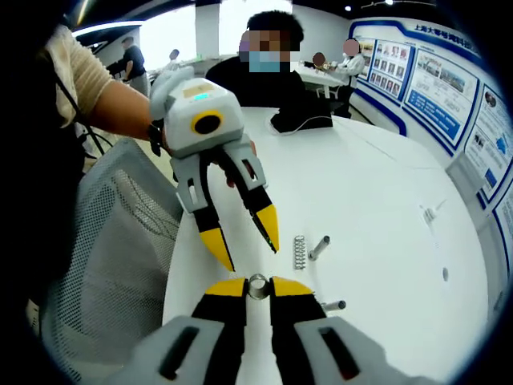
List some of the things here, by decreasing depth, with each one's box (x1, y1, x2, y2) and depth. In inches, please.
- black bag: [271, 92, 333, 132], 18.3 in
- metal spring: [293, 235, 307, 270], 9.5 in

